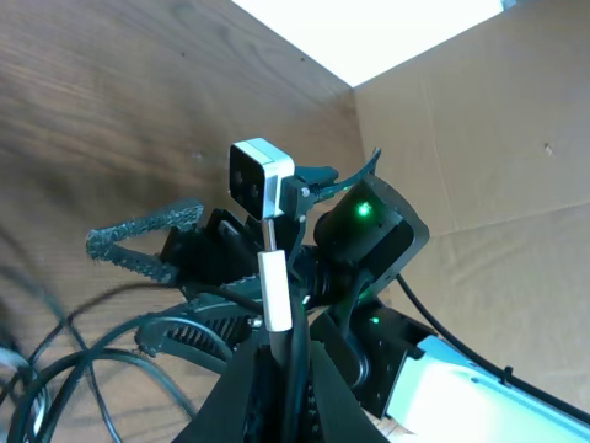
Is the spot at [91, 391] nearer than 30 inches to the camera or not? Yes or no?
Yes

For the log: distance between the spot at [446, 215] and the spot at [91, 391] in inches? Reply in plain English.
Approximately 29.3 inches.

please estimate depth for the spot at [375, 90]
Use inches. Reply in plain English.
Roughly 38.9 inches.

What's the depth to the spot at [446, 215] in inches? Reply in plain English.
It's 34.2 inches away.

How far does the camera sit from the spot at [586, 28] in inches? Reply in plain English.
Close to 28.9 inches.

